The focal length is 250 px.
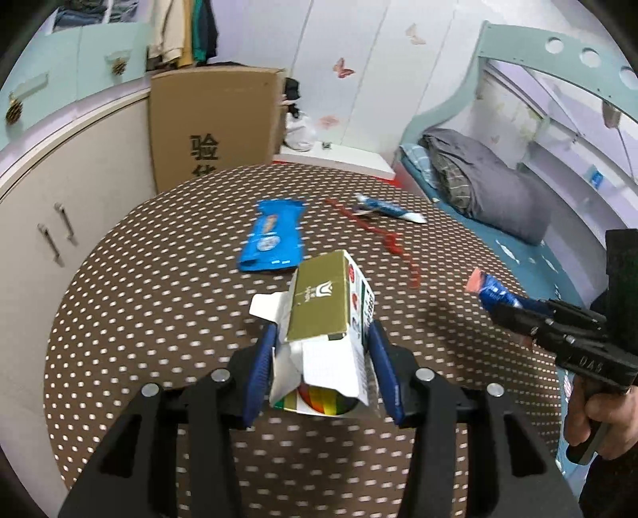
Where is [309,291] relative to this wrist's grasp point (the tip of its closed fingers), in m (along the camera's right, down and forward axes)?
(-0.005, -0.023, -0.017)

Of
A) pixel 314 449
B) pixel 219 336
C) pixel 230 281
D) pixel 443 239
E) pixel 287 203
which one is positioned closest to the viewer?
pixel 314 449

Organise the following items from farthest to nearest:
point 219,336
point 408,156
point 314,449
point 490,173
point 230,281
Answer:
point 408,156
point 490,173
point 230,281
point 219,336
point 314,449

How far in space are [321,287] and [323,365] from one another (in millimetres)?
39

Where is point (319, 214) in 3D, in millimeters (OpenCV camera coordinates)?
(-2, -60, 279)

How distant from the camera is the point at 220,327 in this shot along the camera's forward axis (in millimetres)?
161

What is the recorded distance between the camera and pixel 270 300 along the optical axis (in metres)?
0.144

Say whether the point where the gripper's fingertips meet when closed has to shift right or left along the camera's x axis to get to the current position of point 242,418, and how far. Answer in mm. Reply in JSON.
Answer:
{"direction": "left", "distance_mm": 23}

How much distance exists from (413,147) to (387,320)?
4.840ft

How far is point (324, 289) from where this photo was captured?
0.110 metres

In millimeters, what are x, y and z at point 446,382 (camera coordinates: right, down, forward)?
(43, 40, 69)

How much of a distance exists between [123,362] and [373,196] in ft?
1.145

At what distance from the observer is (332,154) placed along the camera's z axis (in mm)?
1244

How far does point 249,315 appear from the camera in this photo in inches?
6.81

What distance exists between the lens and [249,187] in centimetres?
28.8

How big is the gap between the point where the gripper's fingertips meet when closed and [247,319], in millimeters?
66

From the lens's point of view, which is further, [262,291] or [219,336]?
[262,291]

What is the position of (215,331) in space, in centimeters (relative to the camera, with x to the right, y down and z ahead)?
(-7.4, 4.6, 15.8)

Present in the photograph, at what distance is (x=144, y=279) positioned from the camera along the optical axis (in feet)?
0.552

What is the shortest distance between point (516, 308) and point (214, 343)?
0.212 metres

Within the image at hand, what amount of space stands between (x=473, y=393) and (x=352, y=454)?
0.094 meters

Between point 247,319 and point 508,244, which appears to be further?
point 508,244

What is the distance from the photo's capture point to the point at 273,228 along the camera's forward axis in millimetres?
228

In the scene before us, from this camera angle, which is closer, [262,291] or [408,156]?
[262,291]

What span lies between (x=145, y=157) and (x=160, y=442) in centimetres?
93.2

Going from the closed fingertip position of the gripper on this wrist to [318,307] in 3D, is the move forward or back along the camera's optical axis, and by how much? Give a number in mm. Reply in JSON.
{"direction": "back", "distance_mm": 26}

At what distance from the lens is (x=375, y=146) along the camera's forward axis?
1.429 metres
